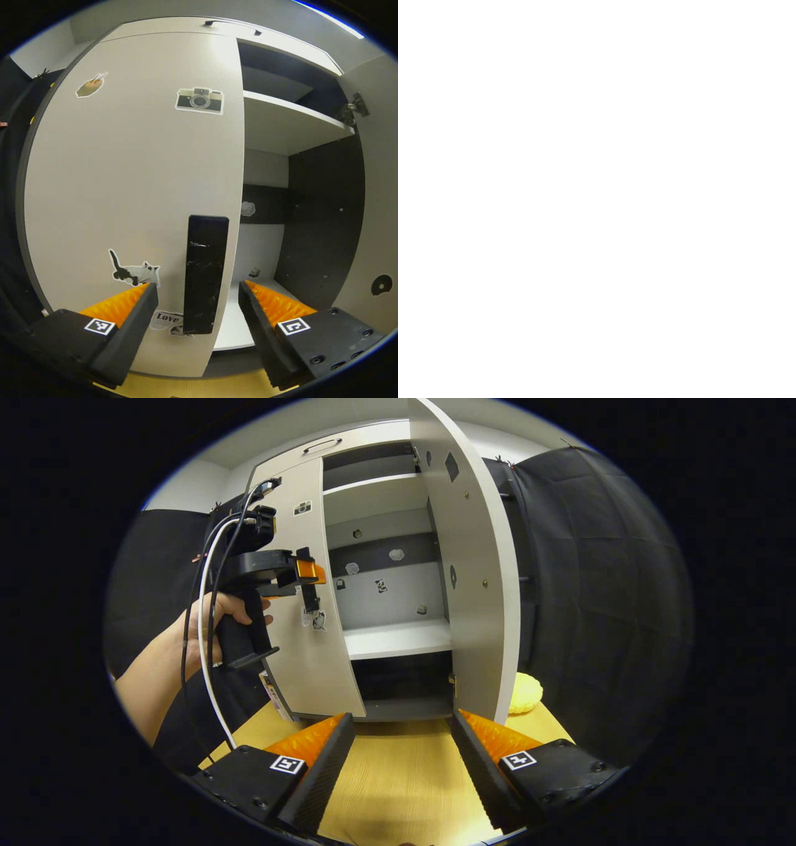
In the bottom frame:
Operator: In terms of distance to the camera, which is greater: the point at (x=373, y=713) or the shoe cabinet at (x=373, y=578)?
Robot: the shoe cabinet at (x=373, y=578)
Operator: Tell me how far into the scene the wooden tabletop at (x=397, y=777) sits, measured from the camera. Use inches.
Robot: 14.2 in
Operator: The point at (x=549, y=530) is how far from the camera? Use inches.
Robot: 24.2 in
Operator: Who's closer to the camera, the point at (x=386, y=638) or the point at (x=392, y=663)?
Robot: the point at (x=386, y=638)
